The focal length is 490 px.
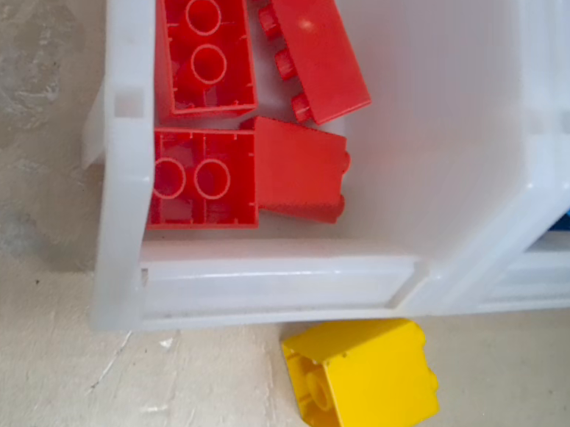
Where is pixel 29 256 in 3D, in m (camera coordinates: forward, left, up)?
(0.160, 0.091, -0.015)

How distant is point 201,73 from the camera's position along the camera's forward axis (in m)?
0.174

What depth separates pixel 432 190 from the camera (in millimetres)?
180

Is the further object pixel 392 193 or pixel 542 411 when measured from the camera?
pixel 542 411

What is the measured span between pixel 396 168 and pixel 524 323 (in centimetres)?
11.2

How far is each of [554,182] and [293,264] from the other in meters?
0.072

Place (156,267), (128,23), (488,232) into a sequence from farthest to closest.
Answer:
1. (488,232)
2. (156,267)
3. (128,23)

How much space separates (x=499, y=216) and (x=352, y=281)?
0.146ft

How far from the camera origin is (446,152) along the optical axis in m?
0.174

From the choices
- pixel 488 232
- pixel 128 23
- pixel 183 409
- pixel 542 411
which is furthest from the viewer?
pixel 542 411

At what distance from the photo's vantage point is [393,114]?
0.636ft

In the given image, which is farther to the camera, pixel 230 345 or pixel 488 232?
pixel 230 345

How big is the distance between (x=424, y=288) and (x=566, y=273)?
6.0 centimetres

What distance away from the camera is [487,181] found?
0.162 metres

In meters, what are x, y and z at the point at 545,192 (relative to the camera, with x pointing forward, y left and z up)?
(0.157, -0.067, 0.006)

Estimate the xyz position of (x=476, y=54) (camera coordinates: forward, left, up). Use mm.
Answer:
(165, -54, 45)

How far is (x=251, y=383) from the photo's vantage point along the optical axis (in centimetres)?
19.9

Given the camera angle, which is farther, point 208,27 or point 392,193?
point 392,193

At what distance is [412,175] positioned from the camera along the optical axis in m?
0.186

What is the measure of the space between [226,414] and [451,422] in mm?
103

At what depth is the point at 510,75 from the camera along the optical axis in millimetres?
156

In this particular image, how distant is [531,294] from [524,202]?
2.55 inches

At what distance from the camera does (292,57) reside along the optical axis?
0.582 feet
